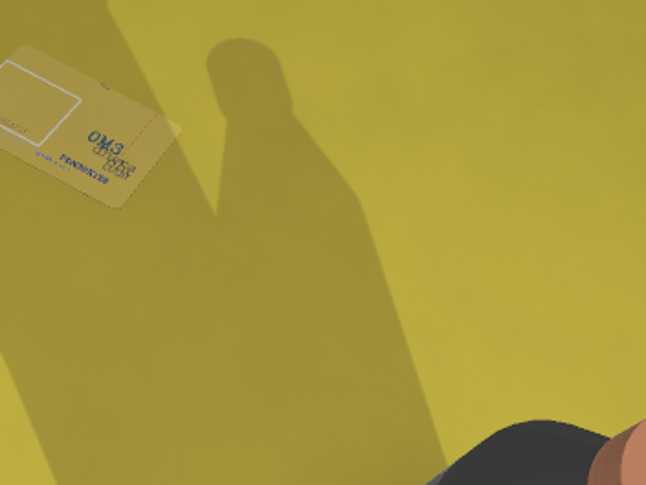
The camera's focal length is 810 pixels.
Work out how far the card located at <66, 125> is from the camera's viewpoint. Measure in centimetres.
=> 36.8
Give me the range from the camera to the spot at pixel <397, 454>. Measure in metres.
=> 0.324
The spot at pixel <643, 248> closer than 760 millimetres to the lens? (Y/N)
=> Y
